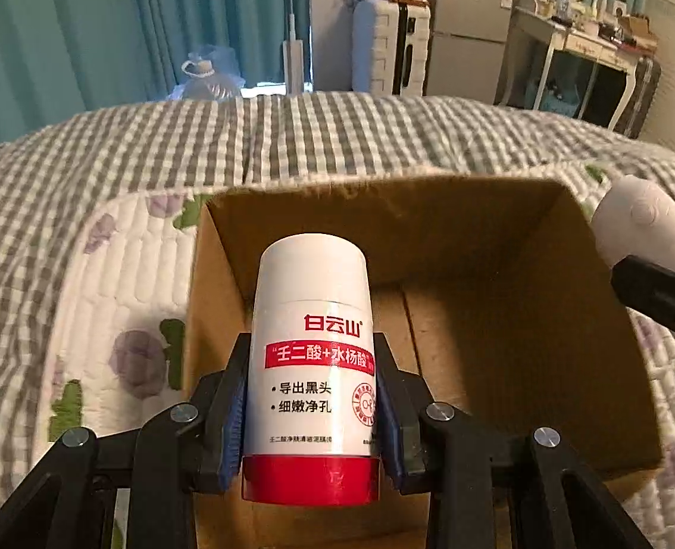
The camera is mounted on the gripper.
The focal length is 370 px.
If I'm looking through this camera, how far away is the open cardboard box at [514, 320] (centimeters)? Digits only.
26.2
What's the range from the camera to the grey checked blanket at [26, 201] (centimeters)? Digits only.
25.6
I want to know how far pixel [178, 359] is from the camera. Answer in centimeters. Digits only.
23.0
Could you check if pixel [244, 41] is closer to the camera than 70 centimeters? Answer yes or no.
No
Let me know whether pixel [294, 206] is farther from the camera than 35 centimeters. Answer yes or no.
No
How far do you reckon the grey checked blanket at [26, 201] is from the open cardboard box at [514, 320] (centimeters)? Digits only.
45.2
